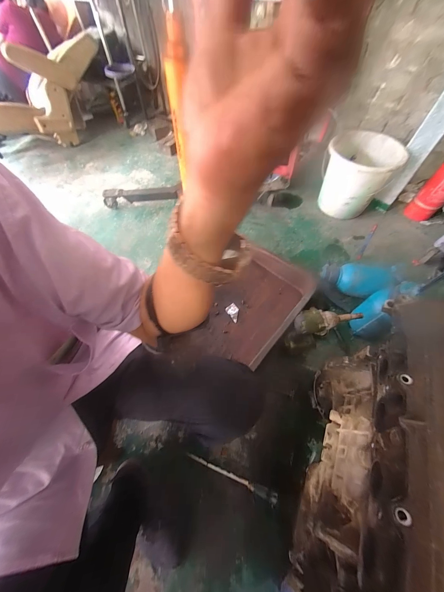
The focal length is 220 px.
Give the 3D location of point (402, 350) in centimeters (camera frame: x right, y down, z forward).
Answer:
(26.4, 7.9, 31.6)

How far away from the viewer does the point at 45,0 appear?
1.33m

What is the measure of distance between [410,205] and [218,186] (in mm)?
1478

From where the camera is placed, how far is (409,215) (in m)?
1.14

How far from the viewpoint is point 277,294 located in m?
0.92

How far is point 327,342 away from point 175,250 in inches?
34.00

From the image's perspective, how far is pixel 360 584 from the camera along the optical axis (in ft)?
0.85

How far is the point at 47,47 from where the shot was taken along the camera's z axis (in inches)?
67.11

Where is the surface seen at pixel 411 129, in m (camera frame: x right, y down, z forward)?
(0.904, -0.796, 1.030)

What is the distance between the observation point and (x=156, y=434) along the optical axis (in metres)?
0.69

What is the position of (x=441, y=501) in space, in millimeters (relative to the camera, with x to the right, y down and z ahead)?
(200, 188, 197)

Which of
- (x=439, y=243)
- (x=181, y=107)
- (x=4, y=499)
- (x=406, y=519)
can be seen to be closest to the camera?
(x=406, y=519)

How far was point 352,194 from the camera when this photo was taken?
1.01 m

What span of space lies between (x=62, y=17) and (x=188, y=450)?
2584mm

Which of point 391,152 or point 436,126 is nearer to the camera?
point 436,126

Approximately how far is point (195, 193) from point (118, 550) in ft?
2.25

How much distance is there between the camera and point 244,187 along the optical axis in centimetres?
11.2

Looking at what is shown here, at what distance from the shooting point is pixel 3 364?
19.0 cm

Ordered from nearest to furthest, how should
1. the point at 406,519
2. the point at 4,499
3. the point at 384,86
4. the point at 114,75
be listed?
the point at 406,519 → the point at 4,499 → the point at 384,86 → the point at 114,75

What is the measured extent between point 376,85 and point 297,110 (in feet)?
4.82

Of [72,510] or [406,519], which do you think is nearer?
[406,519]

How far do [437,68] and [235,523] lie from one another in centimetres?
178.0

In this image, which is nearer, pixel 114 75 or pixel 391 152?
pixel 391 152
